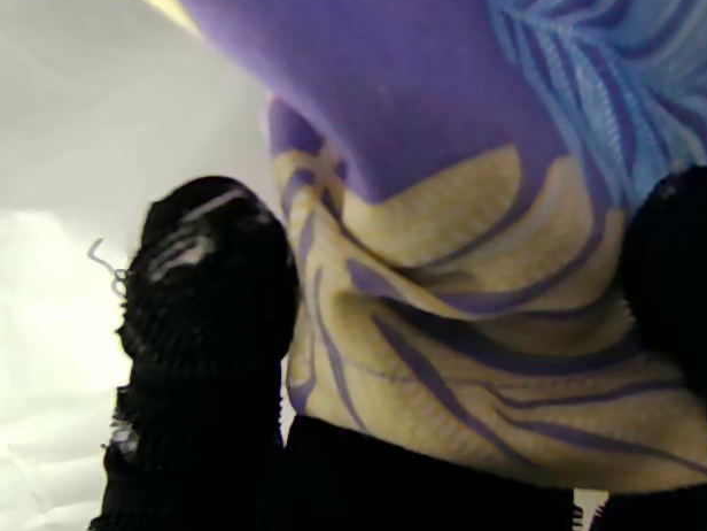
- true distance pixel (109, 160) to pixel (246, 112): 16.3cm
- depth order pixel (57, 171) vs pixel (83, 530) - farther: pixel (83, 530)
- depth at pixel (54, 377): 65.8cm
